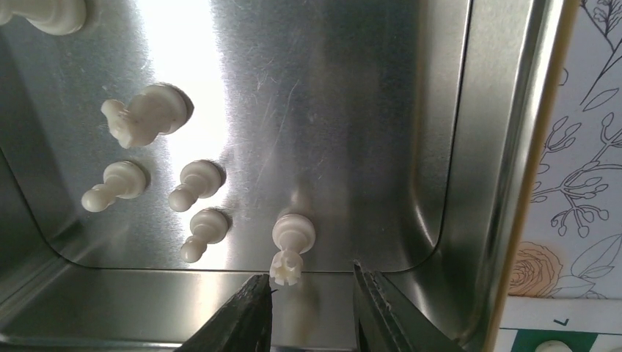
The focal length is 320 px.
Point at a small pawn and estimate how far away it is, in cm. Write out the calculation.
Position in the image: (208, 223)
Edge pixels: (180, 251), (222, 215)
Span in pixels = √((222 - 180)² + (251 - 215)²) = 55 px
Actual span ≈ 2.2 cm
Depth = focal length · actual span / span in pixels = 320 · 2.2 / 55 = 12.8 cm
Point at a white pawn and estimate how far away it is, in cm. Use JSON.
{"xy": [124, 185], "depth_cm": 12.2}
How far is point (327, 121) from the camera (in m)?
0.115
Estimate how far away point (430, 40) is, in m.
0.102
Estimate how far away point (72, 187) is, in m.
0.134
